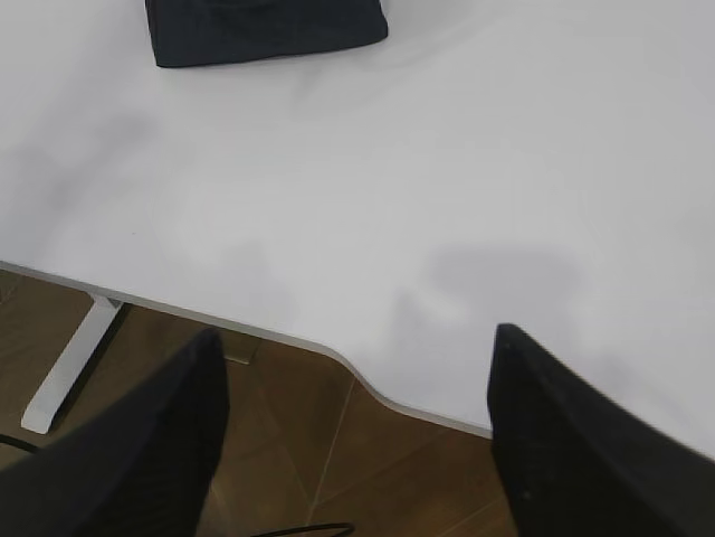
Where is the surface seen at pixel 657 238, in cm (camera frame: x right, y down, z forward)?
(22.0, -0.7, 40.9)

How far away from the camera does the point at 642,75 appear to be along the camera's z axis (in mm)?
514

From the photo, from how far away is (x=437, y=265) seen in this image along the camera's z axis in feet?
1.328

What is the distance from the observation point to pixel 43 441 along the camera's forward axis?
3.460 feet

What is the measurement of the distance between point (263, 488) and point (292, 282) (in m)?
0.731

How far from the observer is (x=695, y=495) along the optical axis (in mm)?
63

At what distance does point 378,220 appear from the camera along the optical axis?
431 mm

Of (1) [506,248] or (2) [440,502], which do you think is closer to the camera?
(1) [506,248]

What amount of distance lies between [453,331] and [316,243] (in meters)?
0.124

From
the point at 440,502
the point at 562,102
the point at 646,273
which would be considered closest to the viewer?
the point at 646,273

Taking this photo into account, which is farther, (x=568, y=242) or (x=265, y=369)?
(x=265, y=369)

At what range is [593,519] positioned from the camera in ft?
0.234

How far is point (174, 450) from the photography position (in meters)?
0.088

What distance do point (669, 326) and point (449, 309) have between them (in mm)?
145

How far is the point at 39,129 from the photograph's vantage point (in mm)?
510

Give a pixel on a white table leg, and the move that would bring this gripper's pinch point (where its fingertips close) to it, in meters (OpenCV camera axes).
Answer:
[67, 370], offset (-0.588, 0.222, 0.994)

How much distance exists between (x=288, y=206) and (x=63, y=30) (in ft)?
1.220

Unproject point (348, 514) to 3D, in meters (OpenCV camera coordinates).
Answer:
(-0.021, 0.464, 0.965)
